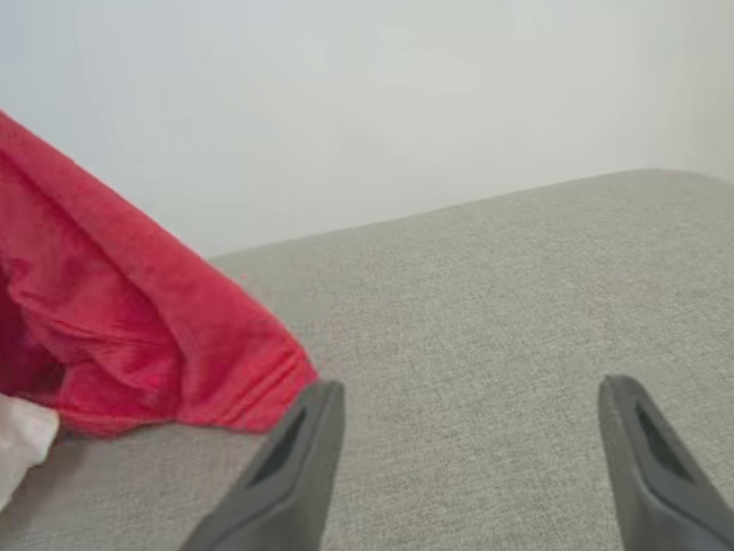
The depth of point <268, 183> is 66.9 centimetres.
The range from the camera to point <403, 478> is 24.0 centimetres.
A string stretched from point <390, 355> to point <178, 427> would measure 10.0 centimetres.
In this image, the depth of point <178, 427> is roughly 29.6 centimetres.
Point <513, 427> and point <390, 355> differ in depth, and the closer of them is point <513, 427>.
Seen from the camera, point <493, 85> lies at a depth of 63.8 centimetres.
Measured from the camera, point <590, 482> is 22.0 centimetres away.
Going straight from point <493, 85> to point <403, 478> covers 48.8 centimetres.
